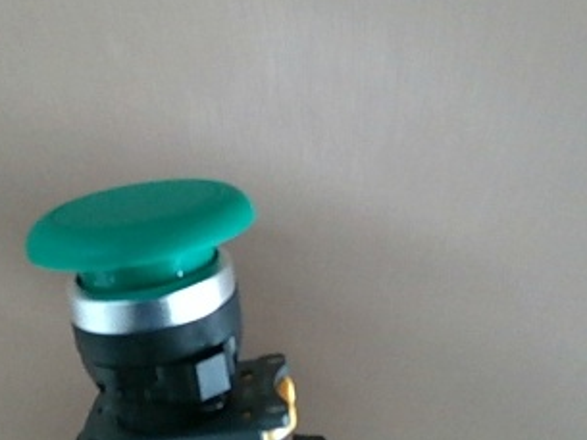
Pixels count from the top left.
Prompt: The point at (x=543, y=10) is it farther from camera than the green cap at (x=139, y=227)?
Response: yep

Prompt: please estimate depth for the point at (x=424, y=37)
[centimeters]
Response: About 24.6 centimeters from the camera.

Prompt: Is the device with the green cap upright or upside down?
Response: The device is upright, with its green cap at the top.

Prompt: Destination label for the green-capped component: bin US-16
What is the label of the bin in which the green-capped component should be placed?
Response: The component should be placed in bin US-16.

Prompt: Distance of the point at (x=141, y=33) from the lens? [centimeters]
Response: 24.1 centimeters.

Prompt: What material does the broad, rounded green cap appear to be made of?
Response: Smooth plastic

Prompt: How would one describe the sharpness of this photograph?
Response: The photograph is somewhat soft and lacks fine detail.

Prompt: How far back from the lens is the point at (x=470, y=58)? [centimeters]
Response: 24.7 centimeters from the camera.

